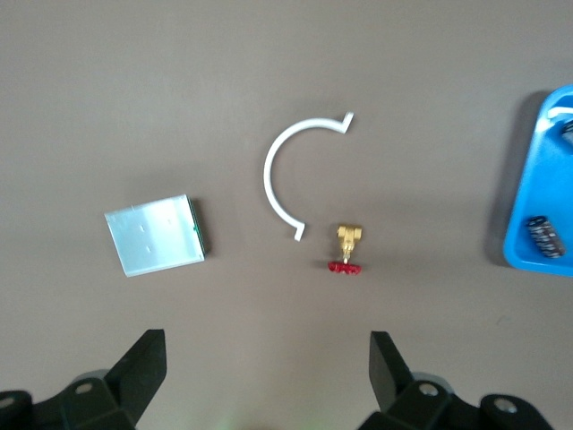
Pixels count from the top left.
Which is nearer to us in this shot, the spot at pixel (299, 408) or the spot at pixel (269, 38)?
Answer: the spot at pixel (269, 38)
How far do you reckon the spot at pixel (269, 38) is from the spot at pixel (462, 397)? No need to be exact.
Answer: 660 millimetres
Estimate the distance from the camera to the spot at pixel (6, 171). No need to be exact.
Answer: 544 millimetres
From this vantage point, how far off is the spot at pixel (430, 361)? No need to be exact.
Answer: 581 millimetres
Estimate the camera's range to the spot at pixel (527, 291). No need to be exact.
Answer: 551 millimetres
What is the distance between the camera and the spot at pixel (462, 397)? No need to be exact.
Answer: 592 millimetres
For the log: distance between the spot at pixel (299, 408) and the spot at pixel (297, 347)? No need to be exact.
Answer: 121 millimetres
Distance from the spot at pixel (430, 361) to the spot at pixel (6, 171)? No need to be exact.
Answer: 754 millimetres
